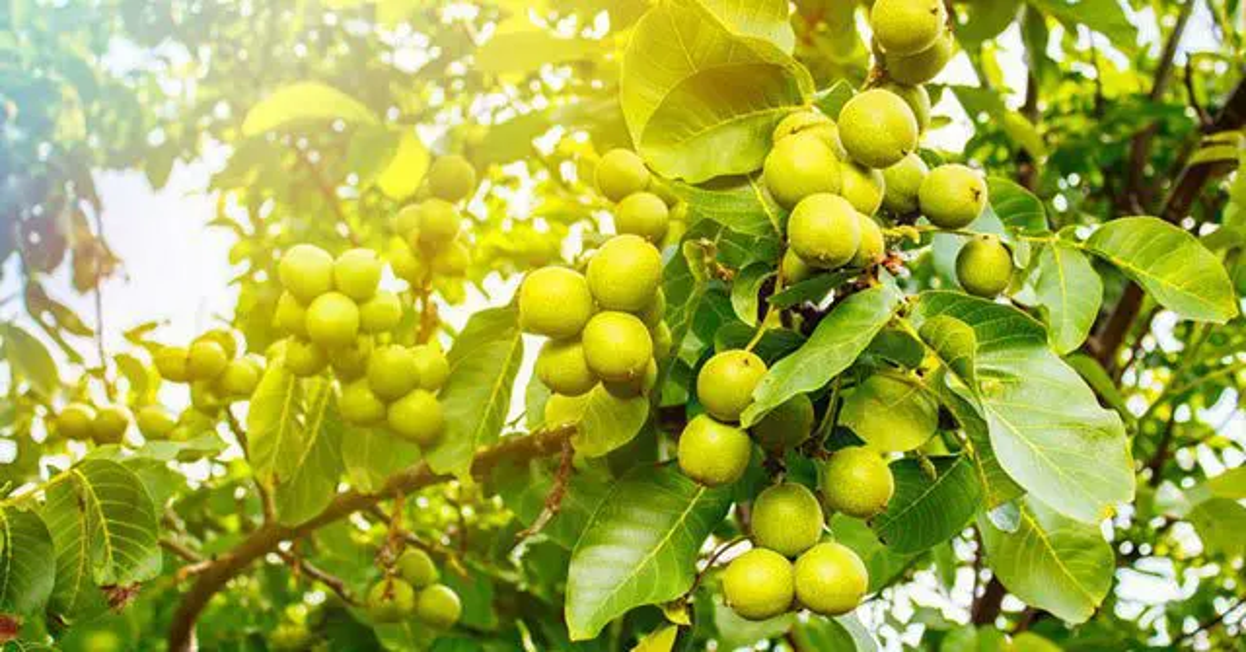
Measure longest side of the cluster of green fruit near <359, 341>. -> My estimate is 177 mm.
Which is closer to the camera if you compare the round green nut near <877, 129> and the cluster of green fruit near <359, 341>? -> The round green nut is the nearer one.
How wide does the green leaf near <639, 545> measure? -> Maybe 74 mm.
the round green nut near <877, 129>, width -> Something like 47 mm.
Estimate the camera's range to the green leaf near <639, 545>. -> Depth: 1109 mm.
